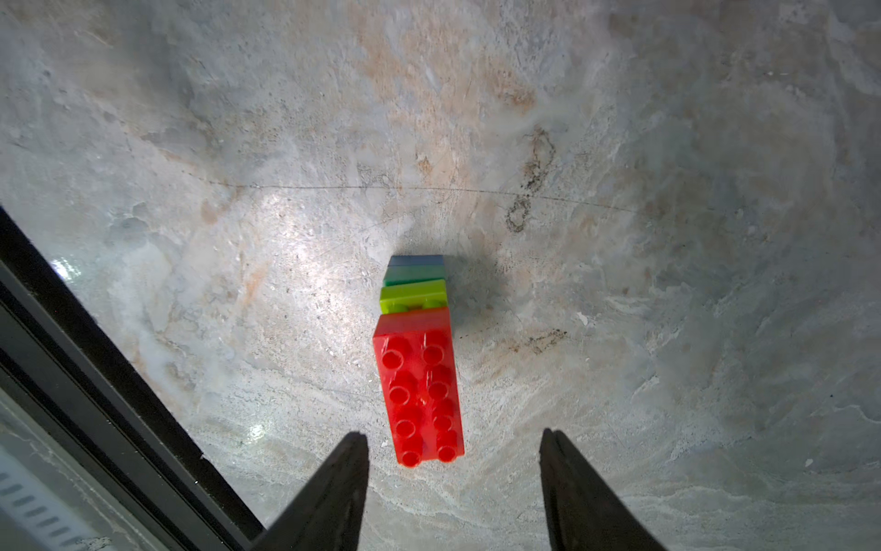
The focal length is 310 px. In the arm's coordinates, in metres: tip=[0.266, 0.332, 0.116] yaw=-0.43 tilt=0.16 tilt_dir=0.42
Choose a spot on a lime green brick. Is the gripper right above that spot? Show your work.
Lime green brick: pixel (423, 295)
Spot straight below the gripper: (438, 372)
Offset right in the picture ≈ -0.004 m
Offset up in the picture ≈ 0.021 m
Picture right, in the arm's axes = (cos(yaw), sin(yaw)) = (cos(-0.43), sin(-0.43)) = (0.909, -0.417)
Picture up, in the arm's axes = (-sin(yaw), cos(yaw)) = (0.417, 0.909)
Move = offset right * picture right + offset up * picture up = -0.004 * (0.909, -0.417) + 0.021 * (0.417, 0.909) = (0.005, 0.021) m
New position = tip + move = (0.266, 0.332) + (0.005, 0.021) = (0.271, 0.353) m
Distance to move = sqrt(0.005^2 + 0.021^2) = 0.022 m
Lined up (within 0.02 m)? 0.022 >= 0.02, so no
